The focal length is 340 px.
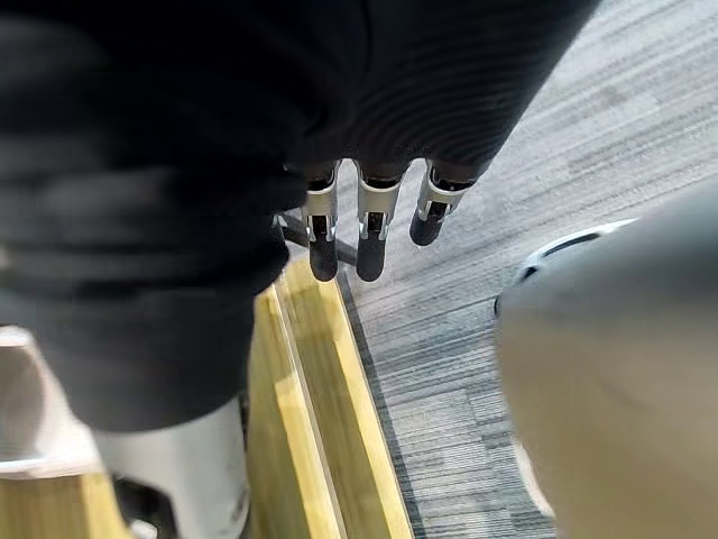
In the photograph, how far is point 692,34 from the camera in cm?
42.9

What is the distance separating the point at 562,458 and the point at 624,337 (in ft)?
0.185

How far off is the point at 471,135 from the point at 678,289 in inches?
4.13

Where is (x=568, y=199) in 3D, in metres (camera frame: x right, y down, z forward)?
(0.311, -0.116, 0.480)

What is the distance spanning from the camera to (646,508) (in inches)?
4.01

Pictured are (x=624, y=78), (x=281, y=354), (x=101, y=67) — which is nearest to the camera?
(x=101, y=67)

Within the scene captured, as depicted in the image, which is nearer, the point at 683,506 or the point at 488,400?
the point at 683,506

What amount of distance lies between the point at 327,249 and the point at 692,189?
535 mm

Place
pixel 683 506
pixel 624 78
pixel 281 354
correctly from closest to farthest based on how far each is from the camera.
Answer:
pixel 683 506
pixel 281 354
pixel 624 78

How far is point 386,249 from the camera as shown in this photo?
0.590 meters

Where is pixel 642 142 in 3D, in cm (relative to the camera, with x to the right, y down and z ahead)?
(39.3, -18.6, 44.8)

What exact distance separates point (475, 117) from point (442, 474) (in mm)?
585

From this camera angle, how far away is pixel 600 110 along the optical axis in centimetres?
47.0

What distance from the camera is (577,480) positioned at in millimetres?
130

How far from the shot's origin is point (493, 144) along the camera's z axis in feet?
0.252

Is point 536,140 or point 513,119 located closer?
point 513,119

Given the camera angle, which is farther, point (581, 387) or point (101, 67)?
point (581, 387)

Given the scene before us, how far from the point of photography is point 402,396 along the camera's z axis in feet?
1.846

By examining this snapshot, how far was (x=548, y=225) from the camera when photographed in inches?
19.22

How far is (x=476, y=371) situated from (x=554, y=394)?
0.397 meters

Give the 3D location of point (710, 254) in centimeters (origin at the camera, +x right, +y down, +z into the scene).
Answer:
(12.4, -0.9, 11.3)

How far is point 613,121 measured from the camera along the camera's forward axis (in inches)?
18.25

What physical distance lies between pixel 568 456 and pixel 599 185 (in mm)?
463
